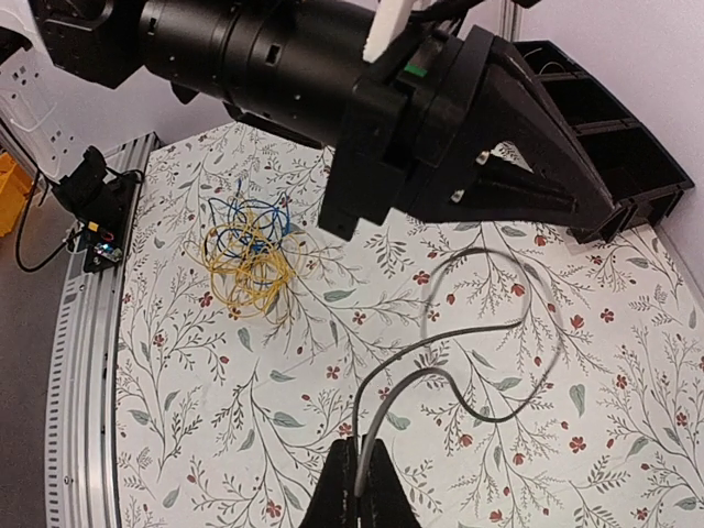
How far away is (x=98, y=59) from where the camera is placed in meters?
0.12

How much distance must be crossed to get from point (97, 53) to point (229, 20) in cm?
6.4

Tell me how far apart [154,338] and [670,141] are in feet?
2.27

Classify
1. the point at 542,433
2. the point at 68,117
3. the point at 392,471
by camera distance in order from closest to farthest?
the point at 392,471 → the point at 542,433 → the point at 68,117

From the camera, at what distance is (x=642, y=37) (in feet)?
1.05

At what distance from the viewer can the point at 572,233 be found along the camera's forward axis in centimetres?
37.3

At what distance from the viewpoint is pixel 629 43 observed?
0.35m

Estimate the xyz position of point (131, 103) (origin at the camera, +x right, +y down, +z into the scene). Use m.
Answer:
(-0.426, -0.302, 0.590)

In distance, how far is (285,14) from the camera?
4.33 inches

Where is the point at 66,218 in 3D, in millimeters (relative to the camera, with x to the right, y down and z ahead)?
(-533, -80, 553)

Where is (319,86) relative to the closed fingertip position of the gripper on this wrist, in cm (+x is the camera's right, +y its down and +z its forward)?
(-1.3, -11.0, 2.2)

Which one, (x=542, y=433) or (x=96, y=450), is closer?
(x=542, y=433)

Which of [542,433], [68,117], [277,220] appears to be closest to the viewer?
[542,433]

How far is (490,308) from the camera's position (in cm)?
36.7

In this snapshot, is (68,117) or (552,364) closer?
(552,364)

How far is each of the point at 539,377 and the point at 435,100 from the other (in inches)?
12.59

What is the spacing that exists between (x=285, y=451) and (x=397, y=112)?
0.32 meters

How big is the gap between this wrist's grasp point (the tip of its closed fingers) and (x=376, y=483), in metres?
0.03

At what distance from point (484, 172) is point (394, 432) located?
0.26m

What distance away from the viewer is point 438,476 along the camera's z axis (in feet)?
0.94

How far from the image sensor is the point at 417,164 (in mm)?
118

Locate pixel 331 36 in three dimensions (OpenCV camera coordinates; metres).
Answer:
(-0.007, -0.075, 0.110)

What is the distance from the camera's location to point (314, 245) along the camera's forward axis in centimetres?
43.8

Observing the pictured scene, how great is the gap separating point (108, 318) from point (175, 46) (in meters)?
0.43

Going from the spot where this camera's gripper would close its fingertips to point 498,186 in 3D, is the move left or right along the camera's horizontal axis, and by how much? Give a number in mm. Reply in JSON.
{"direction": "right", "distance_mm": 58}

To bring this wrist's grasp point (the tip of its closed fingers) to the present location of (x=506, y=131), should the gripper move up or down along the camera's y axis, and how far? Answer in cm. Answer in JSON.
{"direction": "up", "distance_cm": 9.3}

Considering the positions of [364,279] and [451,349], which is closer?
[451,349]
